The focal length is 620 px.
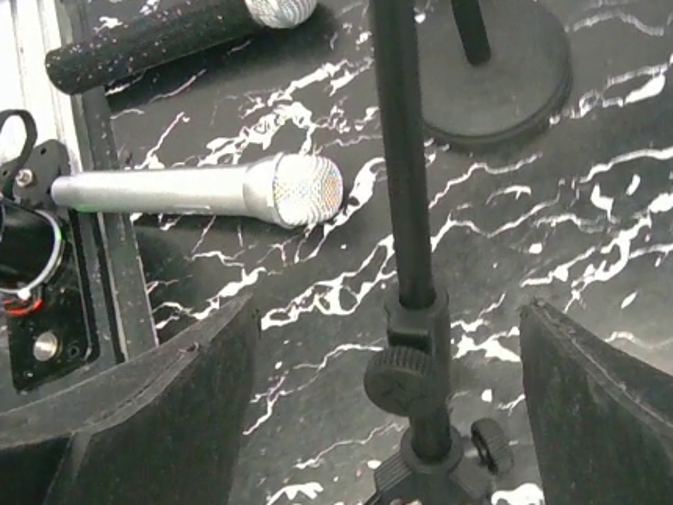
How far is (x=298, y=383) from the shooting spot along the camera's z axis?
0.389 metres

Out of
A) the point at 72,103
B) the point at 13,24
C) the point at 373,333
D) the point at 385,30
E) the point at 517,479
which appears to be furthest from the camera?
the point at 13,24

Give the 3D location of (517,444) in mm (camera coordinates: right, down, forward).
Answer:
(99, 105, 331)

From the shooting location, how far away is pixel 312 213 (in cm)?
38.9

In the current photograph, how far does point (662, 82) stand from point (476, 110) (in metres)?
0.115

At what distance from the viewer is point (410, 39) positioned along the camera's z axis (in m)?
0.132

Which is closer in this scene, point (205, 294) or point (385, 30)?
point (385, 30)

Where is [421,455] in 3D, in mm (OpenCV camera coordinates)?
(30, 72, 217)

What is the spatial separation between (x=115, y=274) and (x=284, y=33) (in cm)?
22.4

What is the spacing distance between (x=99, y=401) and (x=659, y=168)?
34.5cm

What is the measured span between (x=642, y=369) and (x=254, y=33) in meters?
0.452

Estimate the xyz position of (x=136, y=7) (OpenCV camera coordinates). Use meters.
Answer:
(-0.175, -0.217, 0.548)

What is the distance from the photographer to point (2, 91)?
0.583 metres

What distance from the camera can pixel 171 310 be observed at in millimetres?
441

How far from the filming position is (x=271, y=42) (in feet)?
1.572

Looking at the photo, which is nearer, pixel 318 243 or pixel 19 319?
pixel 318 243

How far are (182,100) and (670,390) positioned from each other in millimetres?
466

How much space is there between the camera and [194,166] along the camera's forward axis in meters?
0.429

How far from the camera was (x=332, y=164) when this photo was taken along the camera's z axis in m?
0.391

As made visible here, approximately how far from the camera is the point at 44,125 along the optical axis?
1.804ft

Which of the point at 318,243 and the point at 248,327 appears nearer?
the point at 248,327

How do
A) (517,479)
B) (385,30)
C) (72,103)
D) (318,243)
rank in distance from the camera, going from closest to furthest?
(385,30), (517,479), (318,243), (72,103)

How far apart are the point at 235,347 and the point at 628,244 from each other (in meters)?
0.280
